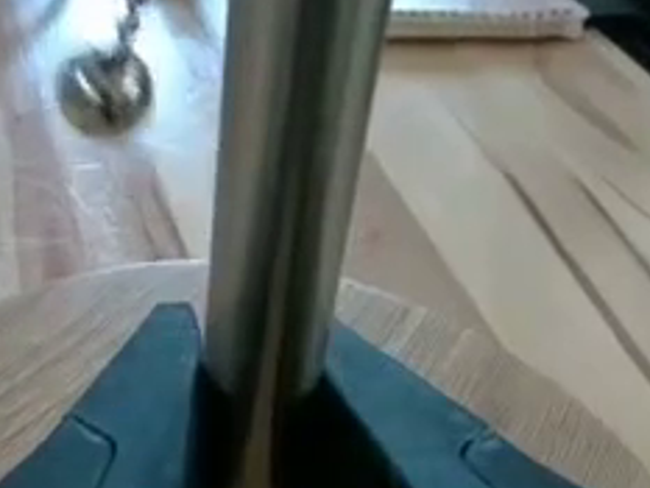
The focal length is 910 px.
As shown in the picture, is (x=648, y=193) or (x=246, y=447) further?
(x=648, y=193)

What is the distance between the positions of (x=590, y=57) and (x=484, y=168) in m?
0.135

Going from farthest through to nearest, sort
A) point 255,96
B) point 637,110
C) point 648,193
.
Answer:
point 637,110, point 648,193, point 255,96

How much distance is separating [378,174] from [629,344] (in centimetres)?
11.0

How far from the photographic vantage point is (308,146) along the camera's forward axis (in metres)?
0.066

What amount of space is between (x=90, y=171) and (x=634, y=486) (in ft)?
0.782

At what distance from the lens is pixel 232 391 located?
0.273 ft

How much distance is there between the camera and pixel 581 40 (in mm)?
507

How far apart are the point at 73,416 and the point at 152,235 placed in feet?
0.813

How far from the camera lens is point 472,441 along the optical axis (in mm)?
74

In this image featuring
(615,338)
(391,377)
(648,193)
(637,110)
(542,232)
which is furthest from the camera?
(637,110)

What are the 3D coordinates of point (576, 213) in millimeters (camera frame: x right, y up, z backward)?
(98, 13, -391)

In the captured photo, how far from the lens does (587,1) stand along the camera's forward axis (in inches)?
21.01

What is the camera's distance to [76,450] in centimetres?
6.8

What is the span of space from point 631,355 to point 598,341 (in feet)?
0.038

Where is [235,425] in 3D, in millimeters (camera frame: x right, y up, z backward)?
(-9, -17, -86)

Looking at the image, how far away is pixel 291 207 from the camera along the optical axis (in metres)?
0.069

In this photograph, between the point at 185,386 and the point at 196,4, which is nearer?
the point at 185,386

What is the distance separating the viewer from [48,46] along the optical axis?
0.386 meters

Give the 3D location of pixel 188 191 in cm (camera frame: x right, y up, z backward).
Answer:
(-5.3, 2.0, -34.0)

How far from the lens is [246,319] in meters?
0.077

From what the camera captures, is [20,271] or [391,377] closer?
[391,377]

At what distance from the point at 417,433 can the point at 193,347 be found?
26 mm
